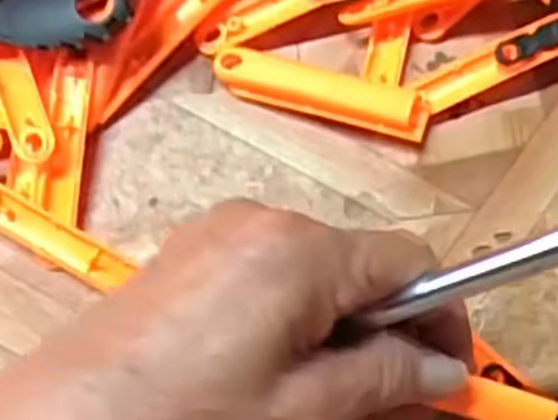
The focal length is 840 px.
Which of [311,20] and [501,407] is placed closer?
[501,407]

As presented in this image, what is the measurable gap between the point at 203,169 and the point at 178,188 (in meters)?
0.012

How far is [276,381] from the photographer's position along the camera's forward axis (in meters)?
0.201

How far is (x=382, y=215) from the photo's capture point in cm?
29.8

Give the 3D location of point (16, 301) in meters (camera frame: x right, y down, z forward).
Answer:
(-0.093, 0.033, 0.307)

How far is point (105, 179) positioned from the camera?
0.317 m

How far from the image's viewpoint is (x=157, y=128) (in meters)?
0.321

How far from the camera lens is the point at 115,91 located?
0.321m

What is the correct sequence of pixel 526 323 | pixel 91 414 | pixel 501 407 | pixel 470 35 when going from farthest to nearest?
pixel 470 35
pixel 526 323
pixel 501 407
pixel 91 414

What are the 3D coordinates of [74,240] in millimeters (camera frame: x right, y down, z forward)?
(-72, 11, 304)

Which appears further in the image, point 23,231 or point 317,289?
point 23,231

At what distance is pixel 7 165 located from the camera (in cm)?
32.0

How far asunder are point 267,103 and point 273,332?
0.136m

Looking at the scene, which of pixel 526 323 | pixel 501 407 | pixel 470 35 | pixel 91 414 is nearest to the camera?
pixel 91 414

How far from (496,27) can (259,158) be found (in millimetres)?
103

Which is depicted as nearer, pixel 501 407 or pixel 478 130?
pixel 501 407

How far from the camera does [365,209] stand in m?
0.300

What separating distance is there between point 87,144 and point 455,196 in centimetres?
13.5

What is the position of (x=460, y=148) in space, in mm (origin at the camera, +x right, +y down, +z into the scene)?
(66, -22, 302)

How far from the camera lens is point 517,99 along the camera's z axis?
30.6 centimetres

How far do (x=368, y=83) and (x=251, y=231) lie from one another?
0.120 meters

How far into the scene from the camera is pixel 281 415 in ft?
0.655

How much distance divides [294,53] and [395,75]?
40 millimetres
